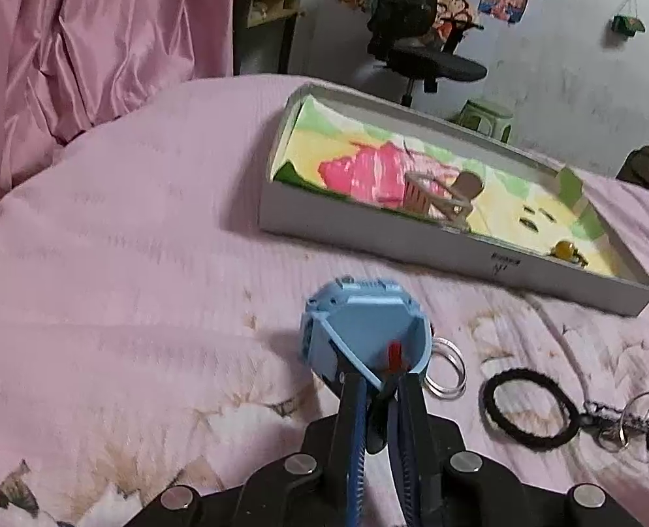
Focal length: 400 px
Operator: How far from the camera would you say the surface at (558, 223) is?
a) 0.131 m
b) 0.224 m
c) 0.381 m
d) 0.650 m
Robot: c
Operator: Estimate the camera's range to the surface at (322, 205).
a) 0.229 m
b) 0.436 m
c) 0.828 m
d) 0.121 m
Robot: a
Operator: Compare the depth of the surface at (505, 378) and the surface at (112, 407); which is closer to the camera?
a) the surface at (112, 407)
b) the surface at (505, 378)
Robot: a
